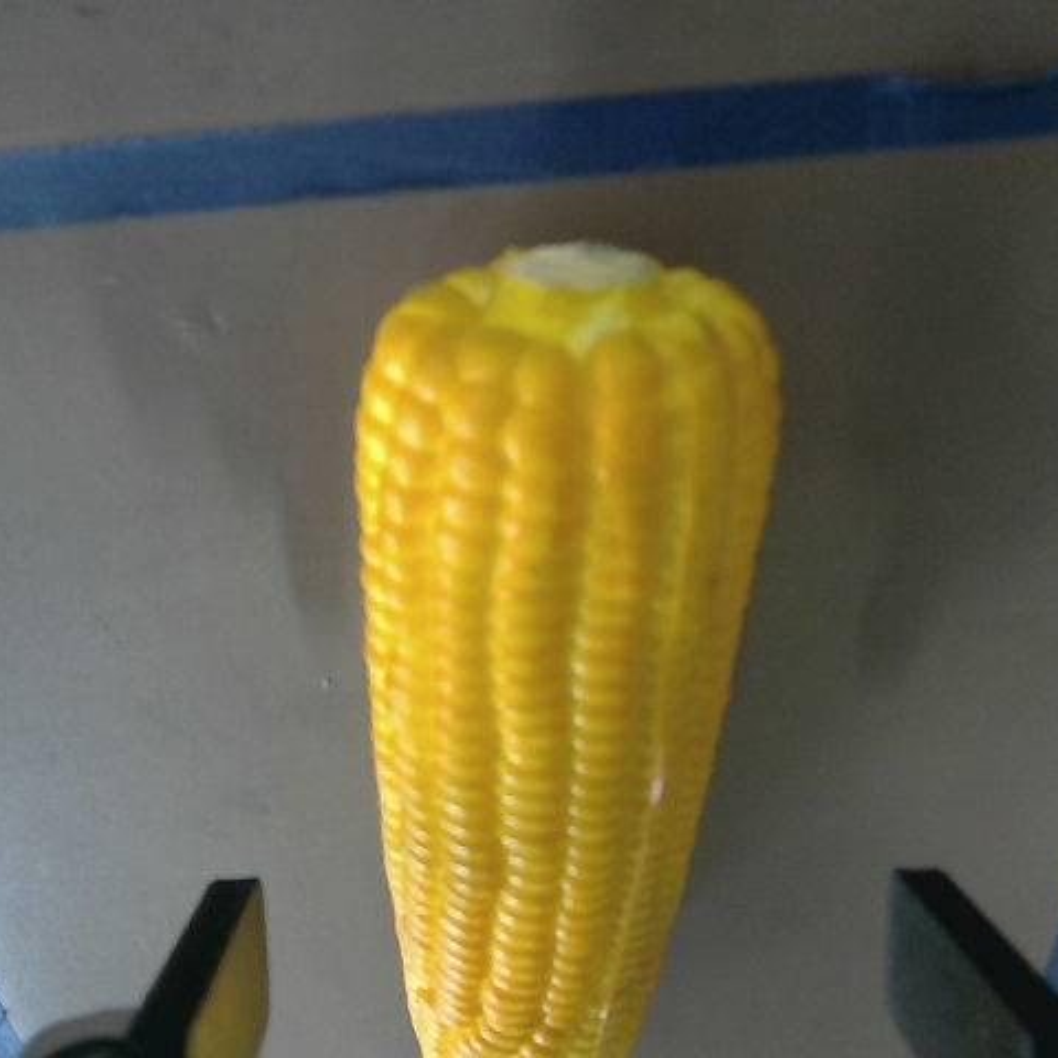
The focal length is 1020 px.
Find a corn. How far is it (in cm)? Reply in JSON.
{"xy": [567, 417], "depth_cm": 10.4}
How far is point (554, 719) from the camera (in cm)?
12.1
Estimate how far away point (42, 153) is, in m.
0.121
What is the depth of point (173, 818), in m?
0.184
